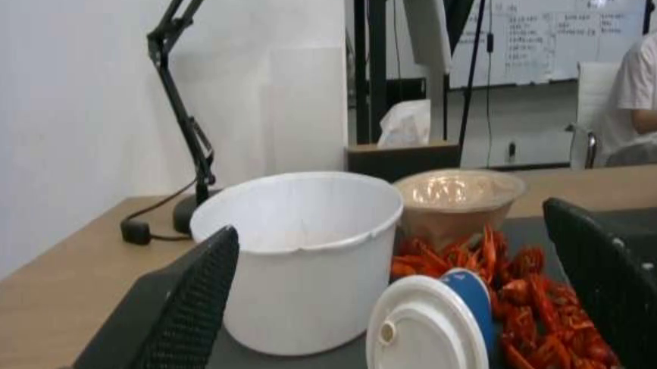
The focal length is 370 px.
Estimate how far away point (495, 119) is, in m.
2.849
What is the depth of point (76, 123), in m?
0.786
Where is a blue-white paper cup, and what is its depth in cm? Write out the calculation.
Location: (430, 337)
Edge pixels: (367, 367), (488, 350)
Size in pixels = √((488 − 367)² + (367 − 350)²) = 122 px
True size ≈ 8.5 cm
Depth = focal length × true size / size in pixels = 370 × 8.5 / 122 = 25.8 cm
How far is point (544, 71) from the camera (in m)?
2.625
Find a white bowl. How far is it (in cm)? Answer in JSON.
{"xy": [316, 231], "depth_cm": 50.2}
